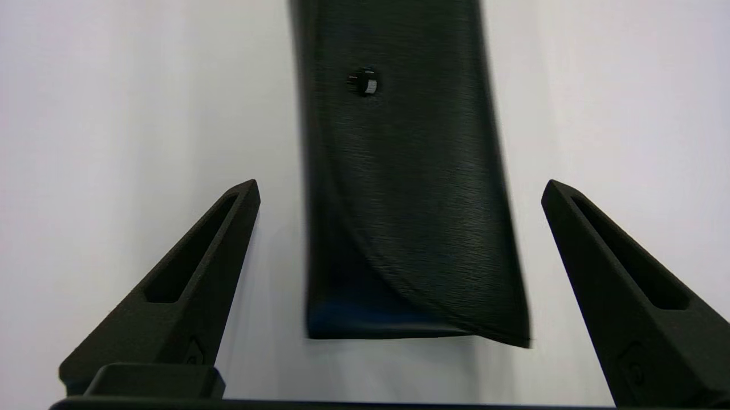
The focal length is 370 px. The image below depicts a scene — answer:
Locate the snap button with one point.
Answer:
(363,83)

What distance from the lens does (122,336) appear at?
0.228ft

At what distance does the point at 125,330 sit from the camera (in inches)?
2.78

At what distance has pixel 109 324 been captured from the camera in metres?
0.07
